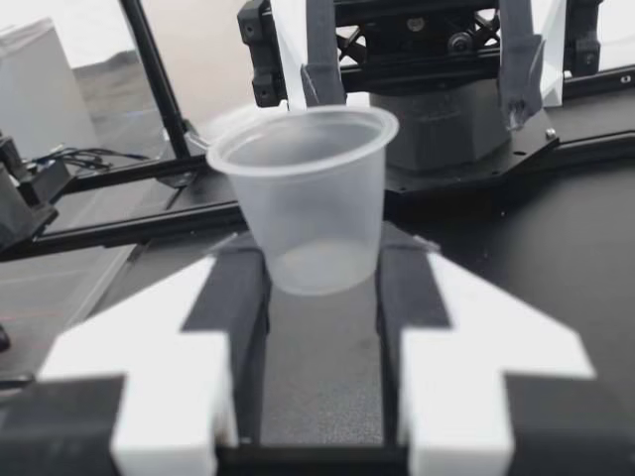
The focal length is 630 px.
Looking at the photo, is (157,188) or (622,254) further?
(157,188)

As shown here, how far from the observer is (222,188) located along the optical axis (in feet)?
2.41

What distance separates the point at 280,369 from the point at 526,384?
1.210ft

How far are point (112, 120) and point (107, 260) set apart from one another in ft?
11.89

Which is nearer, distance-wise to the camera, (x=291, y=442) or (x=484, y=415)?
(x=484, y=415)

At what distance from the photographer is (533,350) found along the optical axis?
68mm

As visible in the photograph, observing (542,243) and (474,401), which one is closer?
(474,401)

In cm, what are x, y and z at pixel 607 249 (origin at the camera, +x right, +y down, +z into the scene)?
(20.9, 0.2, 45.1)

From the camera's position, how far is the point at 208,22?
76.3 centimetres

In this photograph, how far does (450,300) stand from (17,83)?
2.96 m

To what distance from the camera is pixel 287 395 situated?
39.7 cm

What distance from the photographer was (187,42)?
768mm

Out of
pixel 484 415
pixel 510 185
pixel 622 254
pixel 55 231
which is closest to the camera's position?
pixel 484 415

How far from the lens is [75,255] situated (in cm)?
73.0

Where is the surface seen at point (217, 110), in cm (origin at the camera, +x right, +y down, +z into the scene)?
(-12.6, -17.8, 82.1)

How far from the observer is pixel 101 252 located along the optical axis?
72.1cm

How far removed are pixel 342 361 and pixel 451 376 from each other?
1.165ft

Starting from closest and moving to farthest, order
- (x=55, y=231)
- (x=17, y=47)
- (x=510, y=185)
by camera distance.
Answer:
(x=510, y=185) → (x=55, y=231) → (x=17, y=47)

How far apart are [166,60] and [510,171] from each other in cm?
45.1

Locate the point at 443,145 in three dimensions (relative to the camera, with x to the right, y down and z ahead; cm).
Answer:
(11.1, -8.8, 54.8)

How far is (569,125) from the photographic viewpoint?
65.5 centimetres

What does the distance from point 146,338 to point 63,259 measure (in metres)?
0.71

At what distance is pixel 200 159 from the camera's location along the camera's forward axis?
0.80m
